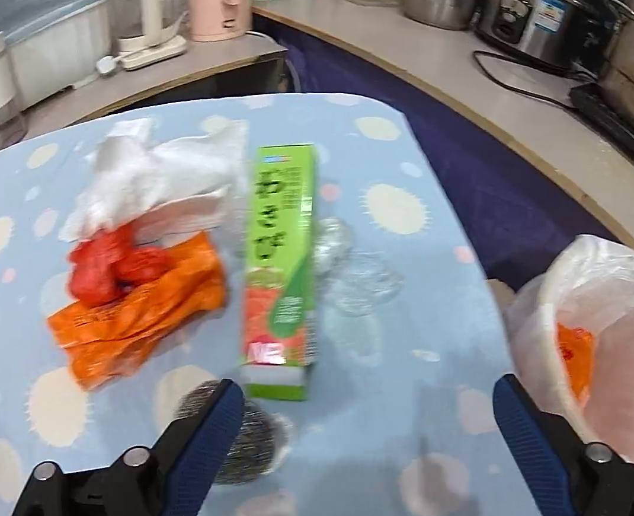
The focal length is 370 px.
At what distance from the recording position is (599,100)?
43.3 cm

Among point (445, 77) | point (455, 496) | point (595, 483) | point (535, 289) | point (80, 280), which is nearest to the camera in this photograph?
point (595, 483)

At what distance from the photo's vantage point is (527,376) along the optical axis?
0.792ft

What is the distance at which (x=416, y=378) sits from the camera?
0.239 m

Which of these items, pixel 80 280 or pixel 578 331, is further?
pixel 578 331

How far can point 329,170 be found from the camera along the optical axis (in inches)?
14.04

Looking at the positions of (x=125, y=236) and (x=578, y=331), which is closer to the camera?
(x=125, y=236)

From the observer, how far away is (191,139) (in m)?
0.259

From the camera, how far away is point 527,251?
52.7 centimetres

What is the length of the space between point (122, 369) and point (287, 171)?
179 mm

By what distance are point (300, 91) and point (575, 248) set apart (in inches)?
27.73

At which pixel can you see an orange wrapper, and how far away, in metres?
[139, 309], 0.228 metres

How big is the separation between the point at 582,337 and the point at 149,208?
1.434ft

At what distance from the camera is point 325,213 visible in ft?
1.059

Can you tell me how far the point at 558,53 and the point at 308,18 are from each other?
1.699ft

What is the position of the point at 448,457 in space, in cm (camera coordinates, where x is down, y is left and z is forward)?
(13.3, -8.4, 20.5)

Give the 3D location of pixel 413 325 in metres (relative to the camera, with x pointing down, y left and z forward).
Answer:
(0.051, -0.073, 0.265)

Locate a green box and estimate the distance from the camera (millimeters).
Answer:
(281, 267), 226 millimeters

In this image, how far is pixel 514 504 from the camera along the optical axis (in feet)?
0.597
